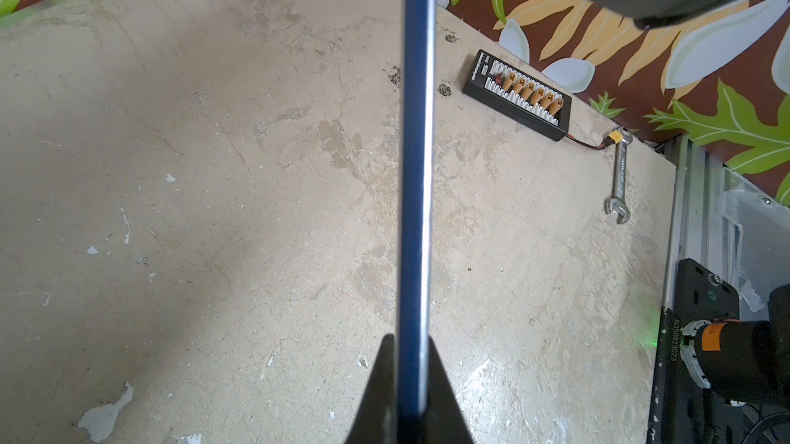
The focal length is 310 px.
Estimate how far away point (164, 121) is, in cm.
29.3
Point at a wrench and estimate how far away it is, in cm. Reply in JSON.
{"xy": [616, 206], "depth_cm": 37.9}
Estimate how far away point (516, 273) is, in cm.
31.3
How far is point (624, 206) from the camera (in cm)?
37.9
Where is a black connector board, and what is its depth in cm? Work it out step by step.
Pixel: (488, 86)
Edges: (471, 71), (568, 121)
Span in pixels = √((568 - 471)² + (121 - 71)²) = 109 px
Physical span ≈ 14.1 cm
Depth = focal length × physical span / span in pixels = 310 × 14.1 / 109 = 40.1 cm
